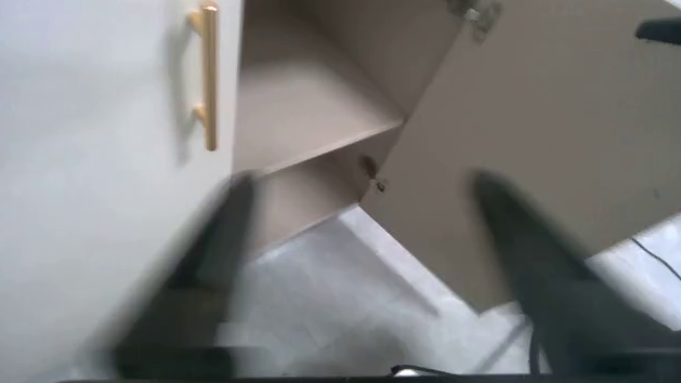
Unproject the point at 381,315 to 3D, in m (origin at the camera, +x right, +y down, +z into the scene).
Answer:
(0.103, 0.311, 0.875)

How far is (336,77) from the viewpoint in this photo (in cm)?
72.0

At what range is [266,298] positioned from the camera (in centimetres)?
80.9

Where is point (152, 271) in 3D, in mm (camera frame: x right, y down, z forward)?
(-280, 119, 518)

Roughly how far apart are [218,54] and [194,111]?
62mm

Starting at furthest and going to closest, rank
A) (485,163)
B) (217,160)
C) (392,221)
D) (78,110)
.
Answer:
(392,221)
(485,163)
(217,160)
(78,110)

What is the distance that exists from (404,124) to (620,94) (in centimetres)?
34.6

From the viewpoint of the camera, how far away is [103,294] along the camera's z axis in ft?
1.608

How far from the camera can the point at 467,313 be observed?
37.72 inches

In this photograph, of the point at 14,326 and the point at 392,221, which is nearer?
the point at 14,326

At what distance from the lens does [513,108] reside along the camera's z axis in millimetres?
531

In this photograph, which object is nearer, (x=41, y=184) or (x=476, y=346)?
(x=41, y=184)

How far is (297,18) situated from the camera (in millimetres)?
815

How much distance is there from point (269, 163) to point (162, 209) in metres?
0.178

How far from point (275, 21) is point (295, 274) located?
0.590 meters

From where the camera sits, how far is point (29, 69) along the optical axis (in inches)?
8.41

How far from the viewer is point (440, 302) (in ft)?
3.114

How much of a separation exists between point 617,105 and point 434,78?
26.4 cm

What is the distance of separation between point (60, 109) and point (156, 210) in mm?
183

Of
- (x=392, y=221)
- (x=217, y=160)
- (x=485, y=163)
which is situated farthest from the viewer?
(x=392, y=221)

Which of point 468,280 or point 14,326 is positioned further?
point 468,280

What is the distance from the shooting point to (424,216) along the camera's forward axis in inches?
30.08

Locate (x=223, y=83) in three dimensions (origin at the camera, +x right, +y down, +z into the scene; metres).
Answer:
(-0.106, -0.098, 0.319)
